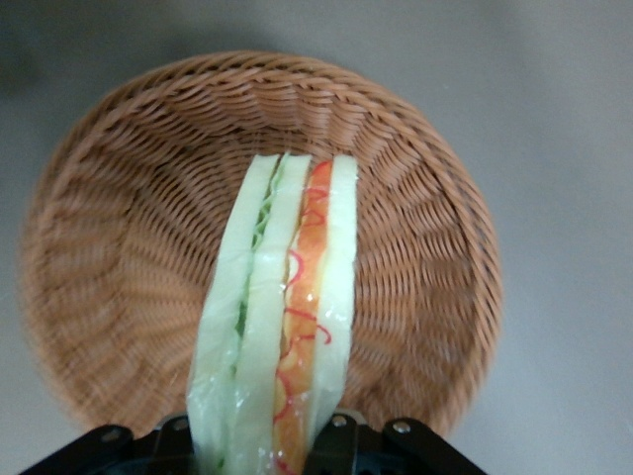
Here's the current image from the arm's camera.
**Question:** Which of the sandwich seen at (x=282, y=296) and the basket seen at (x=119, y=248) is the camera farther from? Tell me briefly.
**Answer:** I think the basket.

**Question:** I want to know how far pixel (x=170, y=156) is from the camera. Tell me briefly.
**Answer:** Roughly 254 mm from the viewpoint.

**Question:** Report the depth value at pixel (x=609, y=101). Tell me briefly.
**Answer:** Maybe 257 mm.

**Question:** quick check: pixel (x=342, y=353) or pixel (x=106, y=289) closer to cam? Tell me briefly.
**Answer:** Closer: pixel (x=342, y=353)

**Question:** How far does the camera sit from pixel (x=231, y=443)? Tell me briefly.
**Answer:** Depth: 103 mm.

**Question:** Estimate the distance between the camera and pixel (x=359, y=232). Tell me briefly.
**Answer:** Pixel (x=359, y=232) sits about 267 mm away.

